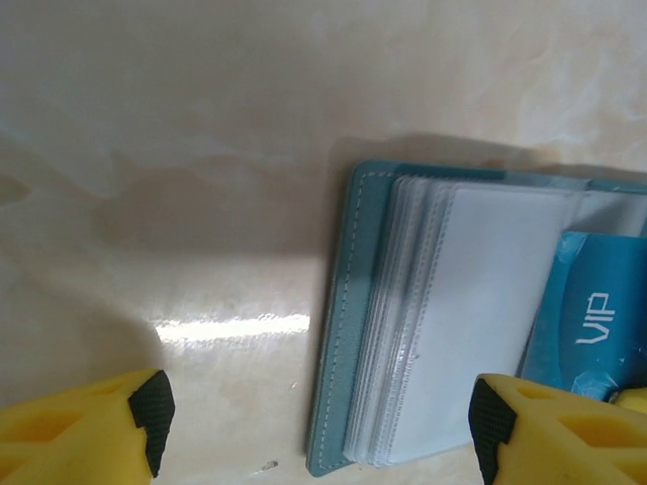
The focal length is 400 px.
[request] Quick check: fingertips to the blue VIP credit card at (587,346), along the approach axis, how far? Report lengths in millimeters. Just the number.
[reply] 48
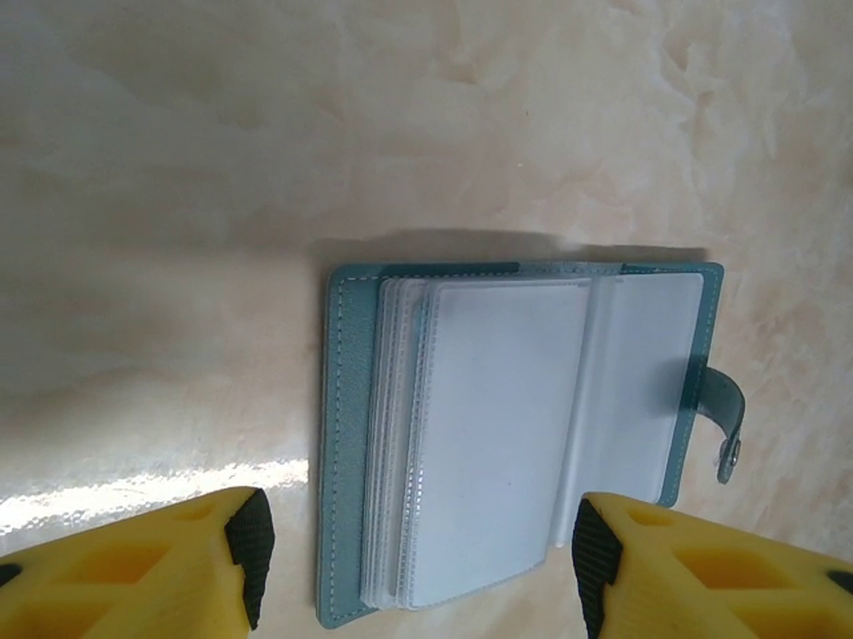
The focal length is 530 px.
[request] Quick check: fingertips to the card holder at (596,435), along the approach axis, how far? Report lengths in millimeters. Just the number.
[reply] 74
